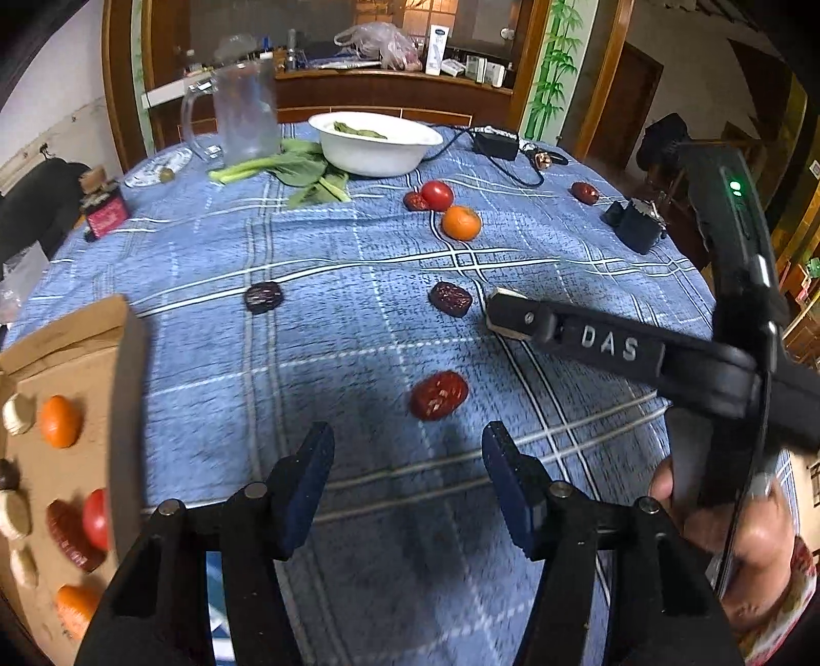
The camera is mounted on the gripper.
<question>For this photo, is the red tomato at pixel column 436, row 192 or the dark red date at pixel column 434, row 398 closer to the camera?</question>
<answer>I'd say the dark red date.</answer>
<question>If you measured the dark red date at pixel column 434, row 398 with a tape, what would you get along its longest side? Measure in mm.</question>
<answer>It comes to about 31mm.</answer>
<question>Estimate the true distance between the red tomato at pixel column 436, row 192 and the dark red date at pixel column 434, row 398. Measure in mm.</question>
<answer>Best guess: 203mm.</answer>
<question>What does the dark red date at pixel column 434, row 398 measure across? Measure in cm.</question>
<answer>That'd be about 2.1cm.</answer>
